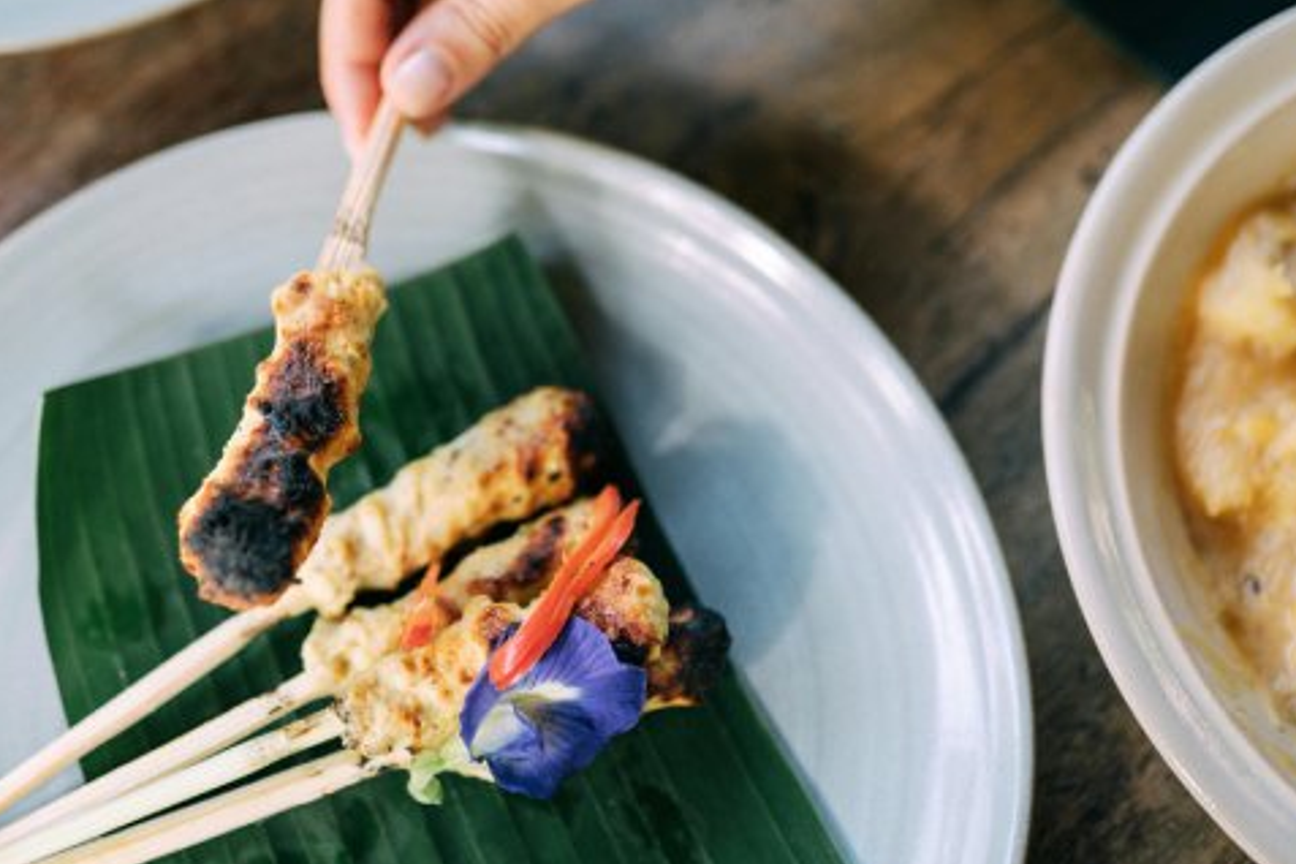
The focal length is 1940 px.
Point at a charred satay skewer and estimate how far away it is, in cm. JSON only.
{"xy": [365, 696], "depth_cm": 37.8}
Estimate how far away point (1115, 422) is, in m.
0.370
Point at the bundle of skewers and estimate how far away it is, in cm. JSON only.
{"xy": [362, 667], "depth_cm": 38.9}
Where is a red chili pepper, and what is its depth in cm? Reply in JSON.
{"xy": [566, 590], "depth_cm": 37.5}
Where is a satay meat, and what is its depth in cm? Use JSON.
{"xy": [286, 441], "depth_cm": 36.8}
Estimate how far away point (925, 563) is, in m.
0.405
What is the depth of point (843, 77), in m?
0.488
